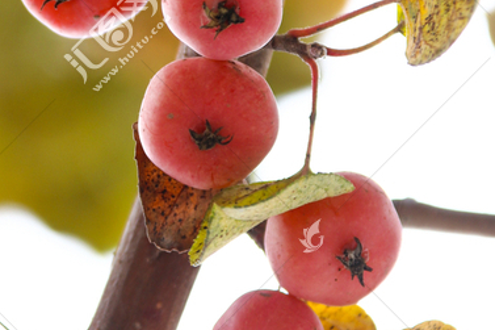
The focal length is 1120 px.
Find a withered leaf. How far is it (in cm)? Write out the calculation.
Position in the image: (168, 204)
Edge pixels: (134, 124), (191, 246)
Span in the image = √((191 - 134)² + (246 - 124)²) = 135 px
Real span ≈ 1.8 cm
Depth = focal length × real span / span in the image = 1120 × 1.8 / 135 = 14.9 cm
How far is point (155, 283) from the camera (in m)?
0.172
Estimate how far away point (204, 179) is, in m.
0.146
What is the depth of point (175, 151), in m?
0.145
